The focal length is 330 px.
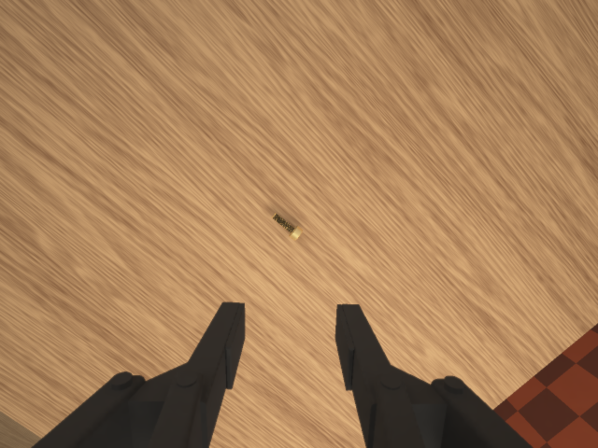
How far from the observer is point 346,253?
0.771ft

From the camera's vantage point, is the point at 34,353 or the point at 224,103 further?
the point at 34,353

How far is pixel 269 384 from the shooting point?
0.253m

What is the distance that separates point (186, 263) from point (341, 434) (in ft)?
0.611

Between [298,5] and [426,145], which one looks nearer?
[298,5]

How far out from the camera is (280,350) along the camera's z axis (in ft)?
0.813

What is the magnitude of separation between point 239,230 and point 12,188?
146mm

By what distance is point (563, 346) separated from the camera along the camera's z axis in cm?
26.3

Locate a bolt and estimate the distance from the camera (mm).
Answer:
(288, 227), 222 mm

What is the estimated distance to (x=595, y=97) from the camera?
0.729 ft

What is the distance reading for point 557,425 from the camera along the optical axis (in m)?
0.471

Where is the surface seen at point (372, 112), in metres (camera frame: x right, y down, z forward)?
(0.048, -0.073, 0.215)

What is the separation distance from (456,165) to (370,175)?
0.197 feet

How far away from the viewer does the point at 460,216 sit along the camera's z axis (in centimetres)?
23.4

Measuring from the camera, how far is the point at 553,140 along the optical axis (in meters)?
0.227

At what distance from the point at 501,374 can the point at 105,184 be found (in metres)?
0.328

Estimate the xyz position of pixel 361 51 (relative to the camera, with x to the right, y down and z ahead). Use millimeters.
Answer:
(39, -108, 207)
